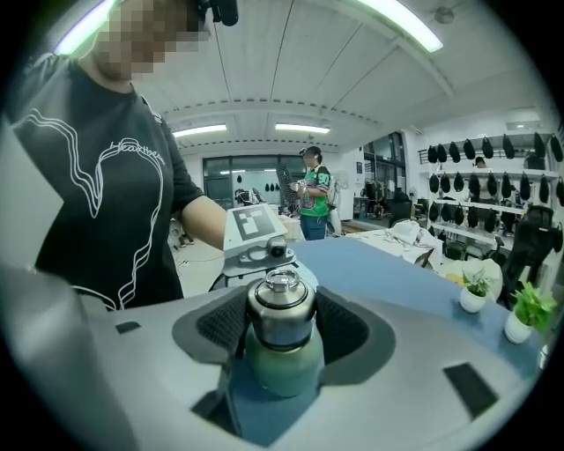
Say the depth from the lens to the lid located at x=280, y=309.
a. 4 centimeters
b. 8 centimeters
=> b. 8 centimeters
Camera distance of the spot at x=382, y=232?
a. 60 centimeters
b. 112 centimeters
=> b. 112 centimeters
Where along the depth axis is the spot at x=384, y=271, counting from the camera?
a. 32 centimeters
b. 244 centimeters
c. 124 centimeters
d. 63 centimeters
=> a. 32 centimeters
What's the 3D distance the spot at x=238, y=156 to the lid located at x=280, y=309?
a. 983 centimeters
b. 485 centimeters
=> b. 485 centimeters
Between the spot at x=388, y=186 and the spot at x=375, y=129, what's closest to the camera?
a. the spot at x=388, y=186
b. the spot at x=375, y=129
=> b. the spot at x=375, y=129
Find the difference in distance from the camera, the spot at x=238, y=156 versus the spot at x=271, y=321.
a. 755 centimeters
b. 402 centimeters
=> b. 402 centimeters
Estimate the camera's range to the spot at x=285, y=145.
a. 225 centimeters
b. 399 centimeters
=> b. 399 centimeters
